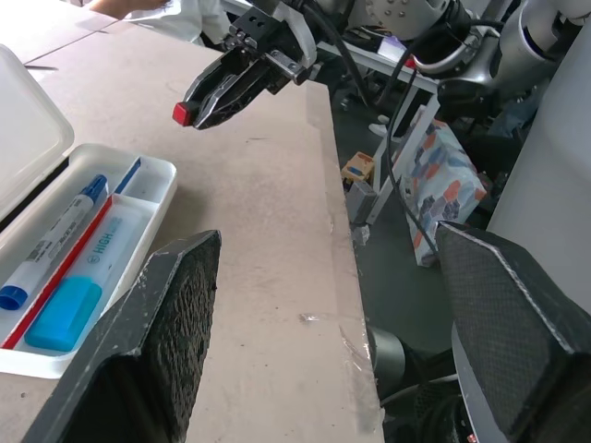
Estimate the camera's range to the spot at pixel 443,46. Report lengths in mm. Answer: 323 mm
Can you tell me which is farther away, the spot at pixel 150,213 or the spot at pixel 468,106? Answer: The spot at pixel 468,106
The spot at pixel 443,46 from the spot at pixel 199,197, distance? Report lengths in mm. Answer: 257 mm
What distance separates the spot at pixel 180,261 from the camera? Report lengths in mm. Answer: 73 mm
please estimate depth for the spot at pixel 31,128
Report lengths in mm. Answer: 257 mm
